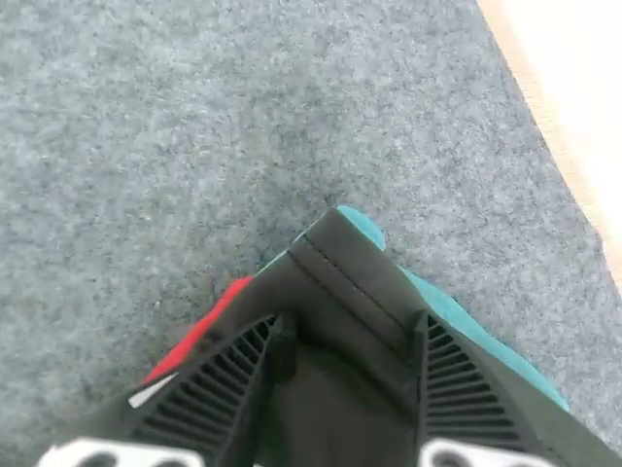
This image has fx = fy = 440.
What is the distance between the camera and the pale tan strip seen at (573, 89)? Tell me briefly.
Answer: Looks like 235 millimetres.
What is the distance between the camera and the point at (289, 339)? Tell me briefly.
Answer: Looks like 111 millimetres.
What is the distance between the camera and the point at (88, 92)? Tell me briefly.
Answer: Looks like 154 millimetres.
